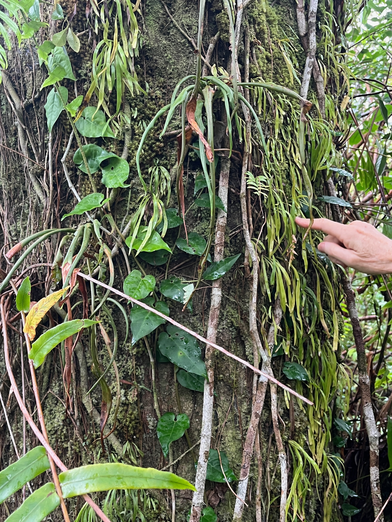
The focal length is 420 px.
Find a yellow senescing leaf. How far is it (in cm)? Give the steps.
Location: (41, 311)
Edge pixels: (24, 332), (68, 286)
Size in pixels = √((68 - 24)² + (332 - 286)²) = 64 px
Real size ≈ 10.1 cm
Distance from the camera = focal length × real size / size in pixels = 420 × 10.1 / 64 = 66.3 cm
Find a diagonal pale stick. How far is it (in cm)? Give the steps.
Location: (197, 336)
Edge pixels: (80, 272), (312, 403)
Size in pixels = √((312 - 80)² + (403 - 272)²) = 266 px
Real size ≈ 35.7 cm
Distance from the camera = focal length × real size / size in pixels = 420 × 35.7 / 266 = 56.4 cm
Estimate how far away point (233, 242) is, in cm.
96.0
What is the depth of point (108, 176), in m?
0.91
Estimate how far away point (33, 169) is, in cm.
99.2
